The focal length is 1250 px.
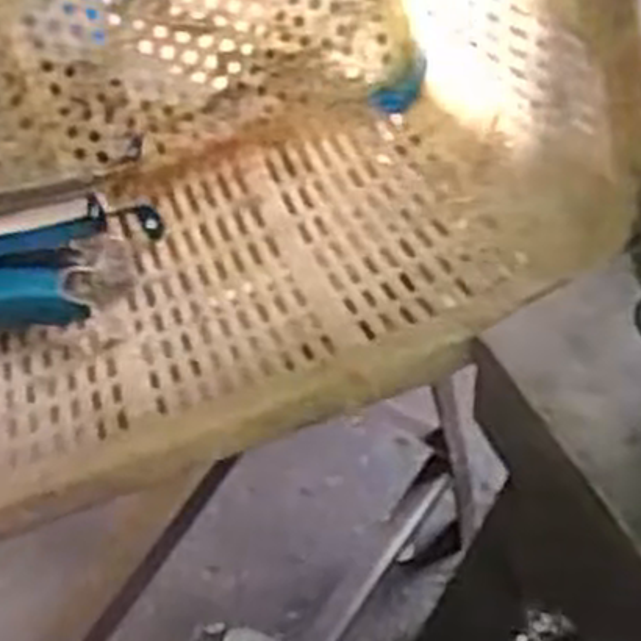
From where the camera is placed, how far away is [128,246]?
79.1 centimetres

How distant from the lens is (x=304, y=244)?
772 mm

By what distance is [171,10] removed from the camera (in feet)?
2.604

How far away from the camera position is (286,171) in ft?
2.733

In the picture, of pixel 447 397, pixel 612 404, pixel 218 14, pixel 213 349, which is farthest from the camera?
pixel 447 397

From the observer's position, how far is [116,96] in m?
0.807

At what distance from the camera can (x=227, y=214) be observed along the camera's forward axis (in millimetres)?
816

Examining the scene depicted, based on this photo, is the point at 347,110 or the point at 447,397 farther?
the point at 447,397

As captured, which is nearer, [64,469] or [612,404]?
[612,404]

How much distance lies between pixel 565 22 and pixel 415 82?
22.8cm

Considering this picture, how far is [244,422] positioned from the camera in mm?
623

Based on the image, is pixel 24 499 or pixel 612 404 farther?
pixel 24 499

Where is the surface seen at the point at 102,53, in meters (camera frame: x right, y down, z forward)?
(-0.136, -0.167, 0.796)

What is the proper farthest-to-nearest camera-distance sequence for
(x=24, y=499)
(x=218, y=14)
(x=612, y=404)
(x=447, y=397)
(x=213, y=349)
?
(x=447, y=397)
(x=218, y=14)
(x=213, y=349)
(x=24, y=499)
(x=612, y=404)

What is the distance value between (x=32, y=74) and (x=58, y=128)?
0.037 metres

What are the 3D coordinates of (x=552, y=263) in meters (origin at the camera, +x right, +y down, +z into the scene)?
(0.123, -0.030, 0.654)

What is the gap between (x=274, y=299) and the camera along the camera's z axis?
0.726 meters

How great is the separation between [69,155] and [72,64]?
0.190ft

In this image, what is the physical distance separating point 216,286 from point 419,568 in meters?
0.622

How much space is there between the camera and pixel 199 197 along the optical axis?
0.826 metres

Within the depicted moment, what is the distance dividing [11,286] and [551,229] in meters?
0.318

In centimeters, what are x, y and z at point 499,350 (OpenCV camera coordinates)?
(8.4, 1.4, 58.2)
